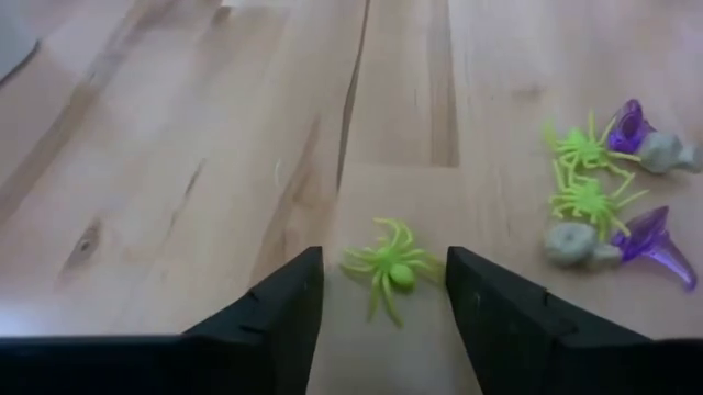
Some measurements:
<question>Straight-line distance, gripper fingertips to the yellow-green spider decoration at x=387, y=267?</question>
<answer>The yellow-green spider decoration at x=387, y=267 is 0.2 cm away.</answer>
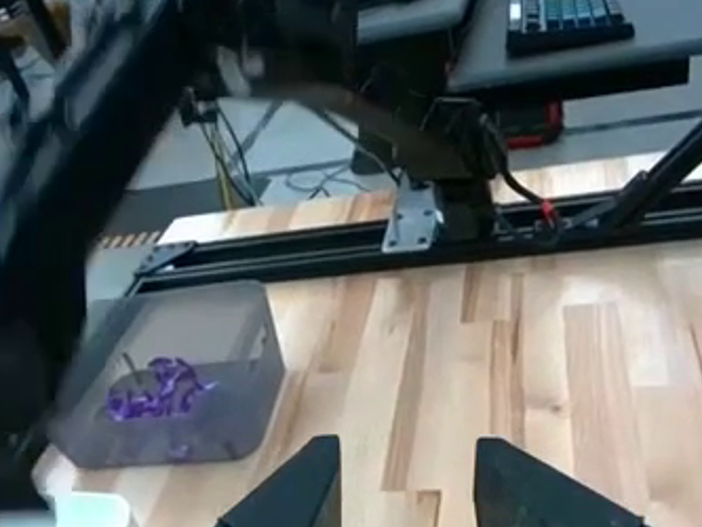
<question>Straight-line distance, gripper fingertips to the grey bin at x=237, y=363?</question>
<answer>The grey bin at x=237, y=363 is 40.2 cm away.</answer>
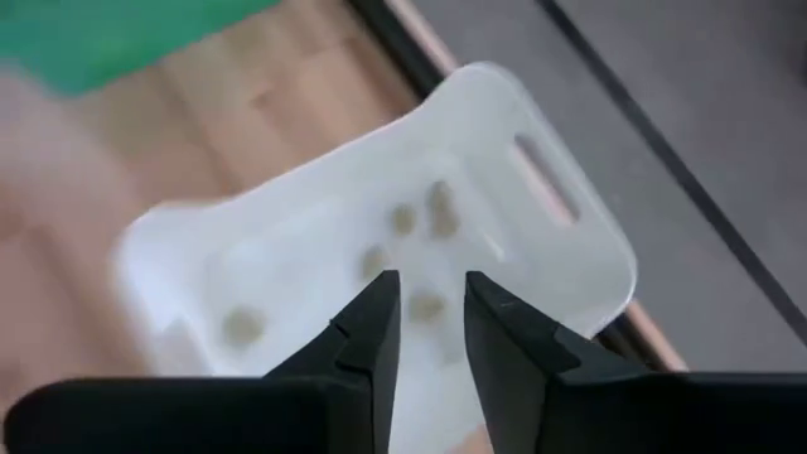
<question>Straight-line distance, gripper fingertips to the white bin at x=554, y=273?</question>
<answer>The white bin at x=554, y=273 is 14.3 cm away.</answer>
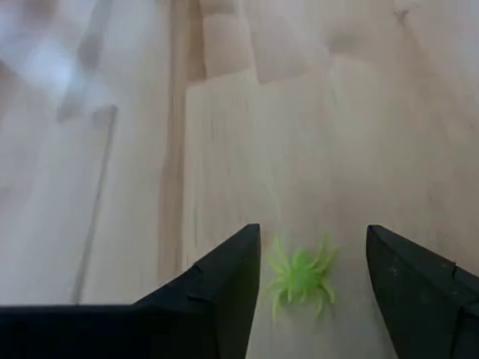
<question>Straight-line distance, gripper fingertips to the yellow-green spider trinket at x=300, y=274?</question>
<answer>The yellow-green spider trinket at x=300, y=274 is 1.6 cm away.</answer>
